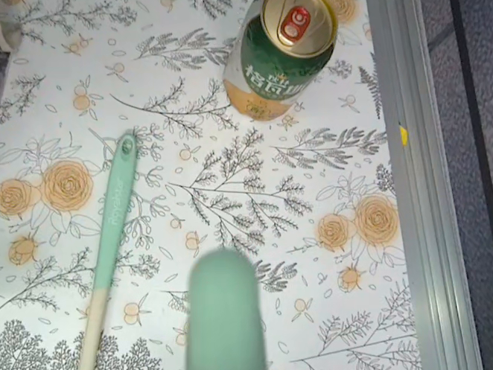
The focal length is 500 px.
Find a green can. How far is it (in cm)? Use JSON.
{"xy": [281, 54], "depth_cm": 33.2}
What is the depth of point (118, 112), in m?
0.421
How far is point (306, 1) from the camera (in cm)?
34.0
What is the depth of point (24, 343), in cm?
36.8
